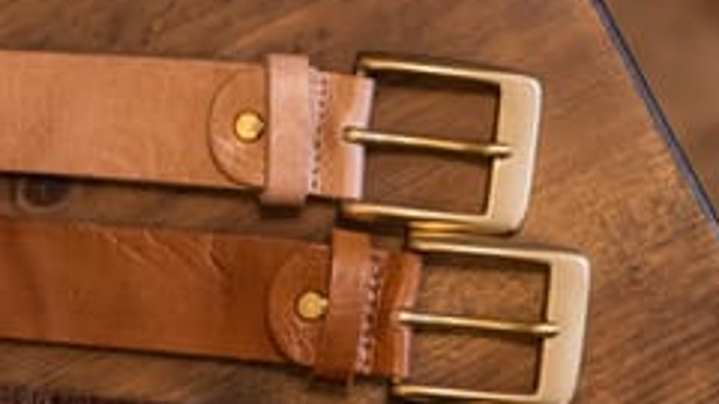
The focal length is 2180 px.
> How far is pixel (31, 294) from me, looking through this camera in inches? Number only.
22.6
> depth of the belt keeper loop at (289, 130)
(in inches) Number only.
22.1
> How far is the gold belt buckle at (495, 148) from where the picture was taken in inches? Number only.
22.1
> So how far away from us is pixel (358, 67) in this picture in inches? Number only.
22.2
